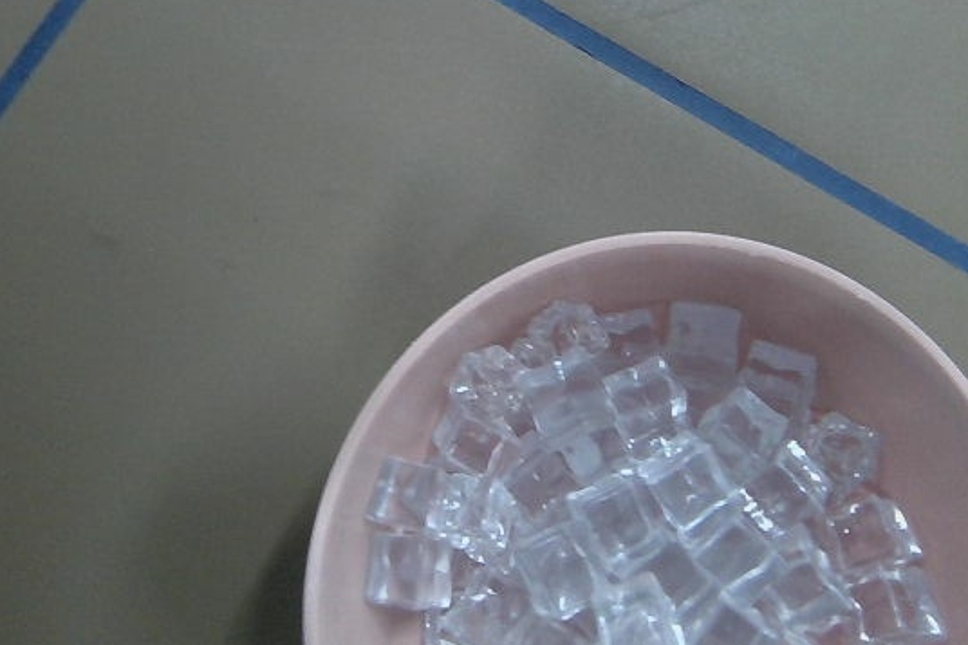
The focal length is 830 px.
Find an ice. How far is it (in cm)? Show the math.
Pixel: (410, 577)
Endpoints: (369, 568), (450, 575)
Apparent size = sqrt((450 - 369)^2 + (575 - 568)^2) = 81 px
True size: about 2.7 cm
Distance from the camera = focal length * true size / apparent size = 830 * 2.7 / 81 = 27.7 cm
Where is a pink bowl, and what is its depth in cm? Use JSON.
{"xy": [949, 468], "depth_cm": 25.3}
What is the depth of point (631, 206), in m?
0.34
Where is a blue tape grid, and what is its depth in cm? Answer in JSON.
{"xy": [53, 26], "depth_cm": 34.5}
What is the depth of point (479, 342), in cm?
27.6
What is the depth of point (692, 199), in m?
0.34
